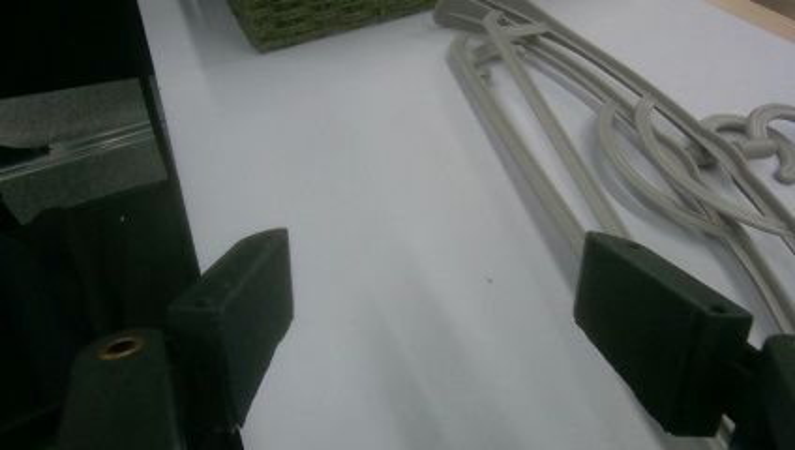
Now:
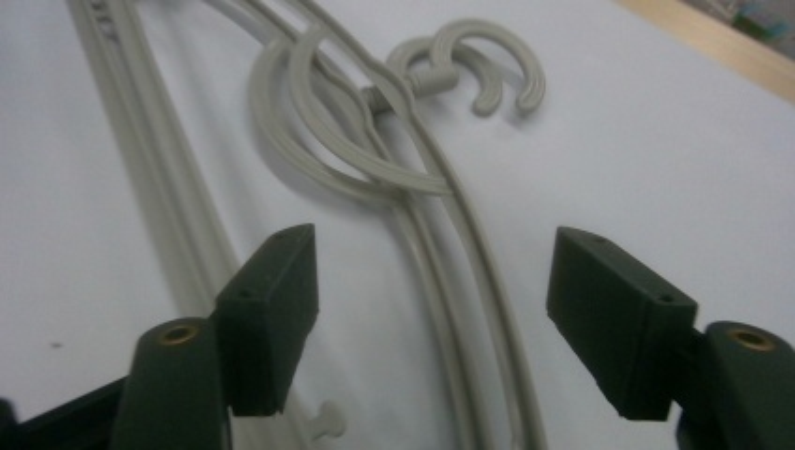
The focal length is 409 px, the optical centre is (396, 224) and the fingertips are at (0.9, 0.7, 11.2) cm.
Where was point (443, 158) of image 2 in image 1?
[784, 208]
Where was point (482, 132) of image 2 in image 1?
[788, 196]
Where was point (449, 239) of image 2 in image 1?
[779, 271]
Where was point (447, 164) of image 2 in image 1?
[788, 213]
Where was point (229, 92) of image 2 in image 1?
[571, 134]
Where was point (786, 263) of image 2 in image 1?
out of view
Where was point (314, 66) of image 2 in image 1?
[651, 127]
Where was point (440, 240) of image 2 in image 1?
[771, 271]
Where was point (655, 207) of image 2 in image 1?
out of view
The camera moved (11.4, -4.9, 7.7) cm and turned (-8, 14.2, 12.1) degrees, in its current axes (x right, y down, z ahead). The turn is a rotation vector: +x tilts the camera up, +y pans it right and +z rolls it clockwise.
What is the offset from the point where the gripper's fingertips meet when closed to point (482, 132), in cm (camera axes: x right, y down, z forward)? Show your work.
Match in image 1: (788, 196)
Lens distortion: small
With the camera's turn undone = (788, 196) rotated by (8, -14.2, -12.1) degrees = (619, 87)
Disparity in x = 619 - 482 = 137 px
Pixels from centre = 619 - 396 = 223 px
Depth = (focal length · move right - pixels from centre · move ahead) / disparity = (409 · 11.4 - 223 · 7.7) / 137 = (4662.6 - 1717.1) / 137 = 2945.5 / 137 = 21.5 cm
Right of the camera = (x - centre x) · depth / focal length = (482 - 396) · 21.5 / 409 = 4.5 cm
Down from the camera = (y - centre y) · depth / focal length = (132 - 224) · 21.5 / 409 = -4.8 cm
Offset = (right, down, depth) - fingertips = (4.5, -4.8, 21.5) - (0.9, 0.7, 11.2) = (3.6, -5.5, 10.3) cm
Between the fingers? no
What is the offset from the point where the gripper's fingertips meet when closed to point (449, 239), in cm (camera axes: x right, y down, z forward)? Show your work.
Match in image 1: (779, 271)
Lens distortion: small
With the camera's turn undone = (779, 271) rotated by (8, -14.2, -12.1) degrees = (620, 152)
Disparity in x = 620 - 449 = 171 px
Pixels from centre = 620 - 396 = 224 px
Depth = (focal length · move right - pixels from centre · move ahead) / disparity = (409 · 11.4 - 224 · 7.7) / 171 = (4662.6 - 1724.8) / 171 = 2937.8 / 171 = 17.2 cm
Right of the camera = (x - centre x) · depth / focal length = (449 - 396) · 17.2 / 409 = 2.2 cm
Down from the camera = (y - centre y) · depth / focal length = (239 - 224) · 17.2 / 409 = 0.6 cm
Offset = (right, down, depth) - fingertips = (2.2, 0.6, 17.2) - (0.9, 0.7, 11.2) = (1.3, -0.1, 6.0) cm
Between the fingers? no
